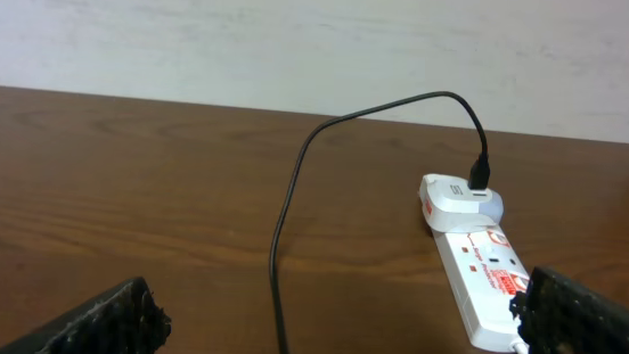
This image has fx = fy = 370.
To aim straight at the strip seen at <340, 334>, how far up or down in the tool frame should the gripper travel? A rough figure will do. 15 cm down.
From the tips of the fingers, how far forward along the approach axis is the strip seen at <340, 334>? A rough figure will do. 12 cm.
